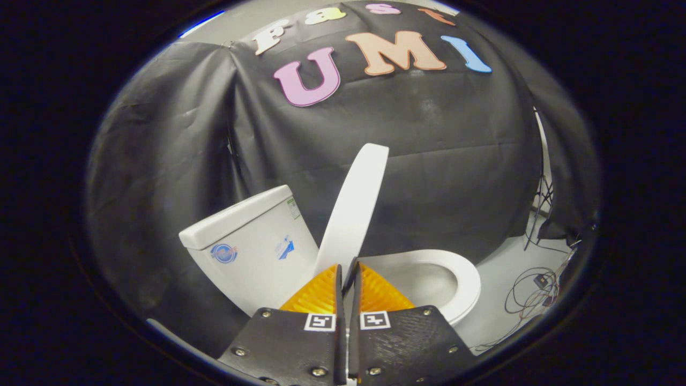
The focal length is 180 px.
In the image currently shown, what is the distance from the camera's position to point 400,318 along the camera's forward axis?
62 mm

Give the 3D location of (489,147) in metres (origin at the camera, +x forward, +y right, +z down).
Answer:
(0.498, 0.564, -0.237)

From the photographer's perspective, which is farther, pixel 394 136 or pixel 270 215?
pixel 394 136

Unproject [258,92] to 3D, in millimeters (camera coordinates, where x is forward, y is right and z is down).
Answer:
(684, -482, -664)

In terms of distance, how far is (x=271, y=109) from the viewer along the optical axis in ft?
2.329

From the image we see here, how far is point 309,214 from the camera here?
2.750 ft

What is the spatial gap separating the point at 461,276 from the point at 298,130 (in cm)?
84.7

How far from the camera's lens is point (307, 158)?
0.745 m

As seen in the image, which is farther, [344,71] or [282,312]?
[344,71]

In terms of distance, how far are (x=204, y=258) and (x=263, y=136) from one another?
2.380 feet

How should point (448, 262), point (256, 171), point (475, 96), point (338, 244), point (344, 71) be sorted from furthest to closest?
point (256, 171) > point (344, 71) > point (475, 96) > point (448, 262) > point (338, 244)

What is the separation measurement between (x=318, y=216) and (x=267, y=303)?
1.846 feet

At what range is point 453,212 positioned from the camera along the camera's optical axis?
24.76 inches

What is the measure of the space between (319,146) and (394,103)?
14.60 inches

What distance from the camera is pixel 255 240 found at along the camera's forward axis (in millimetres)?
327

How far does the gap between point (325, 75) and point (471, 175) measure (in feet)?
2.553

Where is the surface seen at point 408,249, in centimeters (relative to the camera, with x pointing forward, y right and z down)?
(74.8, 28.2, 26.3)

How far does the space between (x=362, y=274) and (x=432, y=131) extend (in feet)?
2.125

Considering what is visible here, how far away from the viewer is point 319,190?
779mm

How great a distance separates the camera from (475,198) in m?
0.580

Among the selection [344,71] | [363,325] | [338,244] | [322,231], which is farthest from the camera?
[322,231]

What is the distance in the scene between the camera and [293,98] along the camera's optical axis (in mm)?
668
